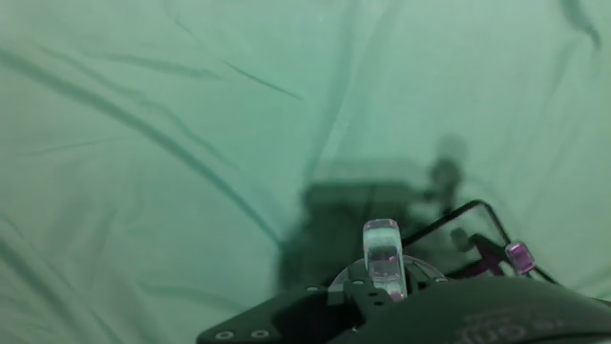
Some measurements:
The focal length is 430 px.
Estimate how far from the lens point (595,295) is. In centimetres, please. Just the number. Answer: 43.6
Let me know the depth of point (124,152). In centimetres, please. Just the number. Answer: 40.9
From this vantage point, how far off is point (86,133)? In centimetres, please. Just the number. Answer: 40.6
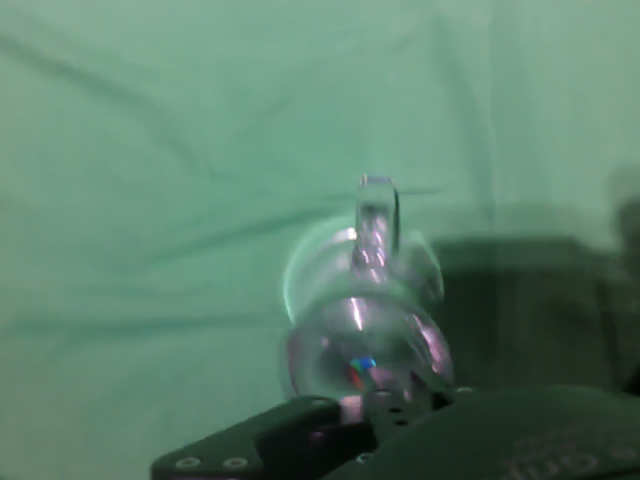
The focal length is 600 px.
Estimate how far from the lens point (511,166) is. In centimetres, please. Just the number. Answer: 35.2
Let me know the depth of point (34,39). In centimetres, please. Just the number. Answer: 36.1
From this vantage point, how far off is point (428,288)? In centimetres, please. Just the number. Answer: 36.5
